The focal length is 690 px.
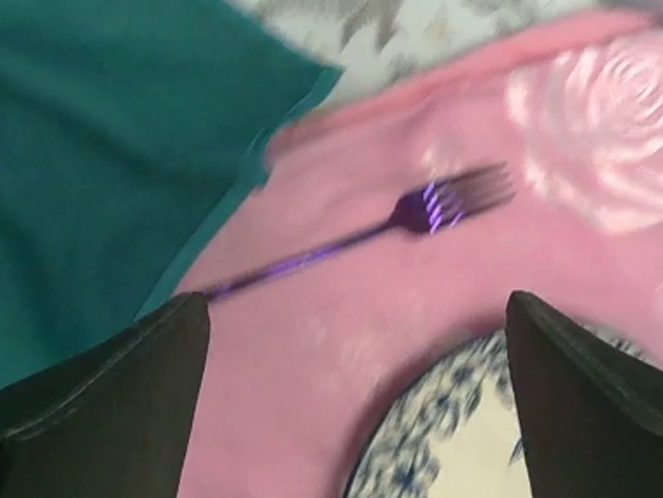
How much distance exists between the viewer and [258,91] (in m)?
0.318

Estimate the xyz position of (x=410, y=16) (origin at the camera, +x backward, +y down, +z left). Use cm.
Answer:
(-34.2, -11.8, -4.0)

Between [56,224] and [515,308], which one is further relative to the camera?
[56,224]

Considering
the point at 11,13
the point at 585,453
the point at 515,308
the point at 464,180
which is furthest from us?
the point at 464,180

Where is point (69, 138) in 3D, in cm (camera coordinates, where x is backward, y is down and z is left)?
(-29.8, -4.7, 11.3)

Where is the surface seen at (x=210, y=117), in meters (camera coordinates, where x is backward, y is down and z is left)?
(-0.311, -0.059, 0.054)

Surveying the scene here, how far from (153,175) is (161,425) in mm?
204

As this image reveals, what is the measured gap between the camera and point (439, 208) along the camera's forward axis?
1.128 ft

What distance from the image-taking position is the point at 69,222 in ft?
0.975

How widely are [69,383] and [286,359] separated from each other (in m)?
0.237

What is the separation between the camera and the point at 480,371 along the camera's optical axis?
34.8 centimetres

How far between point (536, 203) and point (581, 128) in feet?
0.153

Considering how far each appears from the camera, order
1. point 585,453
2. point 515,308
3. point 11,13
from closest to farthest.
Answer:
point 585,453 < point 515,308 < point 11,13

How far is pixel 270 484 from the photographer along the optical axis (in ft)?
1.078

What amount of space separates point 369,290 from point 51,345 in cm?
14.5

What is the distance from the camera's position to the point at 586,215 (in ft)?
1.198

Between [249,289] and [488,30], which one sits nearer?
[249,289]

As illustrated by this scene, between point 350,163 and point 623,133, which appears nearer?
point 350,163

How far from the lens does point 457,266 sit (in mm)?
351

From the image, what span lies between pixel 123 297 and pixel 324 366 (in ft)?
0.323

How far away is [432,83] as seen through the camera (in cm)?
33.3

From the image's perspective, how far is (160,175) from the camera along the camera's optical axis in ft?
1.002

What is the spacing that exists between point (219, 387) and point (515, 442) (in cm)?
15.7
